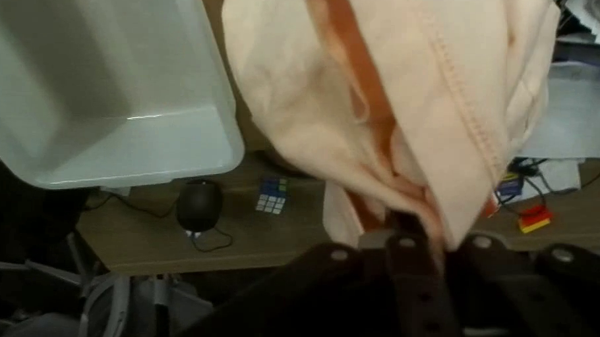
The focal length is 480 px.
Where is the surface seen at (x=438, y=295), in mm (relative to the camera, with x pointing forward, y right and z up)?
(97, 28, -26)

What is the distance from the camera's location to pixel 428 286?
100 mm

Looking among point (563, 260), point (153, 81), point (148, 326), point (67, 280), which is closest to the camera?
point (563, 260)

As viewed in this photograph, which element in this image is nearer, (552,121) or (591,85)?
(591,85)

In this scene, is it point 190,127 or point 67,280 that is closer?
point 190,127

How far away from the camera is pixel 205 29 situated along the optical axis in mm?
433

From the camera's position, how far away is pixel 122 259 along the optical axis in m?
1.371

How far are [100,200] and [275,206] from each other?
1.394 ft

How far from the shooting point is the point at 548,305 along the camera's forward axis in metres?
0.092

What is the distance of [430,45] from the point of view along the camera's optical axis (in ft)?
0.403

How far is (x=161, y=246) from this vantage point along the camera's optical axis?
131.7 centimetres

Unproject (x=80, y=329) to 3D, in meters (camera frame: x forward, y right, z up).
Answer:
(2.202, -0.956, -0.705)

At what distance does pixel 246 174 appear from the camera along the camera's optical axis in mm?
1090

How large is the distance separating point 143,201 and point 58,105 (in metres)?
0.594

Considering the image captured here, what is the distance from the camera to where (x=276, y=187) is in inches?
42.30

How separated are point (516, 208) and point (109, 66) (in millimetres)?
936

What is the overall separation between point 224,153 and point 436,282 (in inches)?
18.09

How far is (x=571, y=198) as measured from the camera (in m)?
1.085

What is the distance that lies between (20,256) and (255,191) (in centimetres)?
214.3

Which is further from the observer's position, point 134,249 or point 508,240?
point 134,249

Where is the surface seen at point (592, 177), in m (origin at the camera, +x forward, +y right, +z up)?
(1.030, 0.645, -0.020)

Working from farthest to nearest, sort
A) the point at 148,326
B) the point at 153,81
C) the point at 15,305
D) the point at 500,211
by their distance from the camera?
the point at 15,305
the point at 148,326
the point at 500,211
the point at 153,81

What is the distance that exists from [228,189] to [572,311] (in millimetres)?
1062
